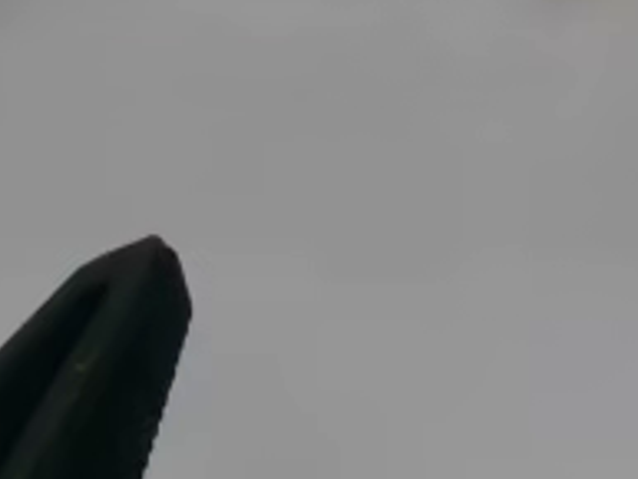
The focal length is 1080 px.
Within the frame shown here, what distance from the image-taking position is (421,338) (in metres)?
0.31

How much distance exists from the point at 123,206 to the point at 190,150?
0.04 meters

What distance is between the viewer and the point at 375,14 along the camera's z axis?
46.8 cm

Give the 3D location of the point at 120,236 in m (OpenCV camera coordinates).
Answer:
(-0.061, 0.000, 0.360)

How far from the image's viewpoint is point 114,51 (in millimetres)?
452

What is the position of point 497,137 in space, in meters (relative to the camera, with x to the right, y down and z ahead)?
(0.066, -0.037, 0.393)

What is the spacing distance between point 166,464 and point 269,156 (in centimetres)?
13.9

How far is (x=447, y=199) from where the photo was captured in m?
0.37

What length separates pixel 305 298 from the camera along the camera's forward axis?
13.02 inches

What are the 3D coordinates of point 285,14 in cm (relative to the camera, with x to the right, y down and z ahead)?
(-1.2, -9.4, 47.2)

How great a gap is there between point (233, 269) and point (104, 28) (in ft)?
0.54

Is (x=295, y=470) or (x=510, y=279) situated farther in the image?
(x=510, y=279)

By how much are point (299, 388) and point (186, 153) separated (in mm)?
123

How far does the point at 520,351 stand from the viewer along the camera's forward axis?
0.31m

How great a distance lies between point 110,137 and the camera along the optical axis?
1.330 feet

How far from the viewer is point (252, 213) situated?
0.37m

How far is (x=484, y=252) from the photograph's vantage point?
34.3 centimetres

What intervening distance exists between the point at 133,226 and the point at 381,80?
12.0cm

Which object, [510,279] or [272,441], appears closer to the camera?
[272,441]
